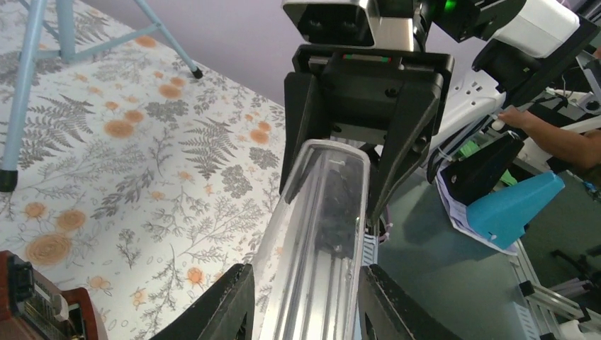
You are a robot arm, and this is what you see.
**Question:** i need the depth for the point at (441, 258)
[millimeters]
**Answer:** 630 mm.

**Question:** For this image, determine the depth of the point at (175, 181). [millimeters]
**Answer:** 474 mm.

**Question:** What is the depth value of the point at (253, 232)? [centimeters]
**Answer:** 47.7 cm.

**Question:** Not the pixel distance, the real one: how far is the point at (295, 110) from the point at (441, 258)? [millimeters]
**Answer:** 573 mm.

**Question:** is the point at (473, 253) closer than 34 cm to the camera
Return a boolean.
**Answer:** False

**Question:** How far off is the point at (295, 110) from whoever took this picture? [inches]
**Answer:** 7.5 in.

